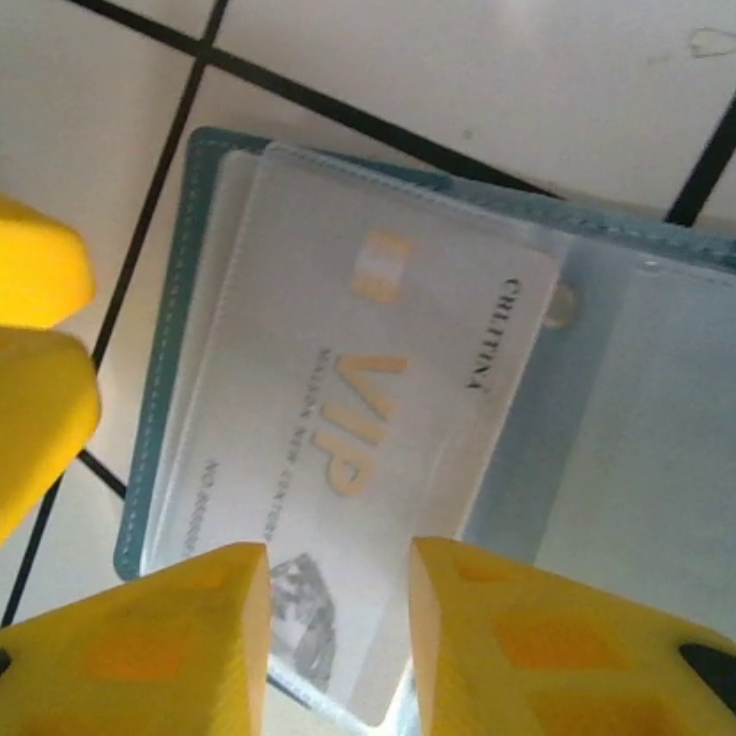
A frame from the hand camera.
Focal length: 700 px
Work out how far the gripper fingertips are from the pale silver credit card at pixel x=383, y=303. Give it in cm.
4.5 centimetres

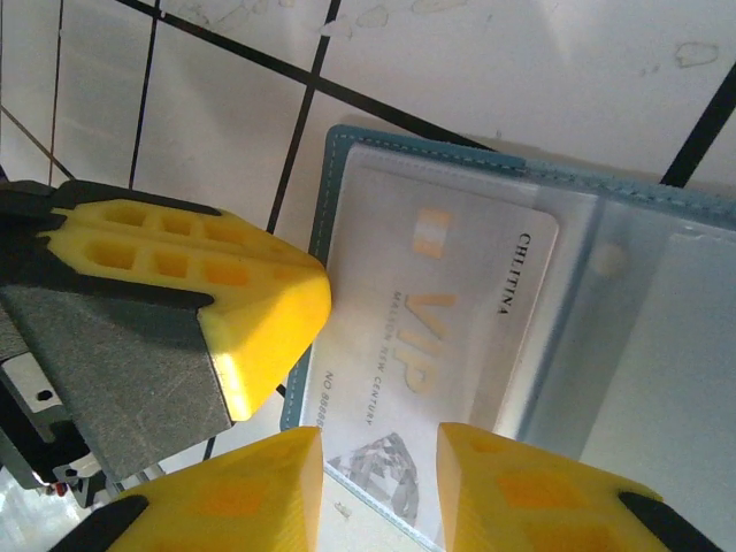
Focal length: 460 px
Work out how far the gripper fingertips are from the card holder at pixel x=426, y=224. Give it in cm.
5.1 centimetres

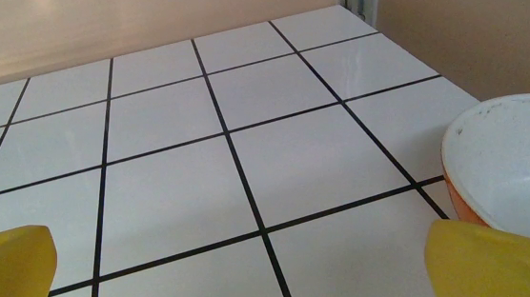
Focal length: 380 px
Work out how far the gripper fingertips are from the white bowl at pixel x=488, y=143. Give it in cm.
17.9 centimetres

